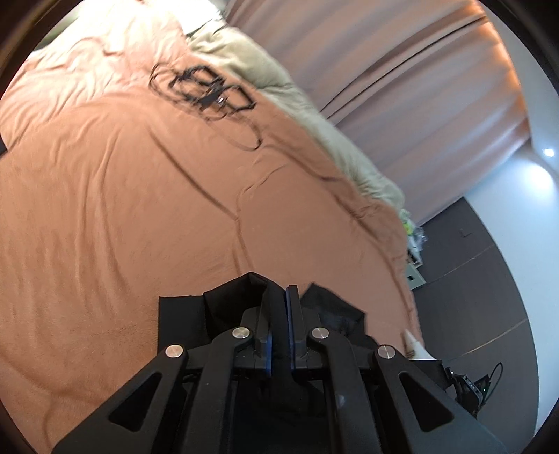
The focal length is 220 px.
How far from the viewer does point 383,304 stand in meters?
0.568

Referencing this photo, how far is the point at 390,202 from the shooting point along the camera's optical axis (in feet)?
3.240

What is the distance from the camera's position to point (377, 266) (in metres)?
0.670

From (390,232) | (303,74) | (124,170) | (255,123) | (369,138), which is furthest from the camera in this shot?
(369,138)

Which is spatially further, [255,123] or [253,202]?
[255,123]

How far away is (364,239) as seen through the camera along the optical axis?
27.65 inches

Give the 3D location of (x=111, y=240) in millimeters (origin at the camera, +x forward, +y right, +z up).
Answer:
(182, -184, -6)

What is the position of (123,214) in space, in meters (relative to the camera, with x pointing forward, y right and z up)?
(0.207, -0.187, 0.025)

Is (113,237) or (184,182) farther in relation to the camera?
(184,182)

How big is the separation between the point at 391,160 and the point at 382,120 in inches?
13.12

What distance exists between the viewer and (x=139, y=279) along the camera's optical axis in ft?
0.614

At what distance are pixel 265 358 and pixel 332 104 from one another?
1.494 metres

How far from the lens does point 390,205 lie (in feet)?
3.092

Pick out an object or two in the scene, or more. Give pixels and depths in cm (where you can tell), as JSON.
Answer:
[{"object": "beige blanket", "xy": [252, 59], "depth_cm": 64.5}, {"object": "pinkish curtains", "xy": [384, 63]}, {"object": "rust-orange bedspread", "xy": [139, 209], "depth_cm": 22.7}, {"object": "black garment", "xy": [223, 307]}]

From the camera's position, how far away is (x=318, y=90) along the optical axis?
3.749ft

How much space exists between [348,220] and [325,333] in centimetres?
66.0

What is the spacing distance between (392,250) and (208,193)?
0.770m

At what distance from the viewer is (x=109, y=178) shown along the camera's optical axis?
21.0 centimetres
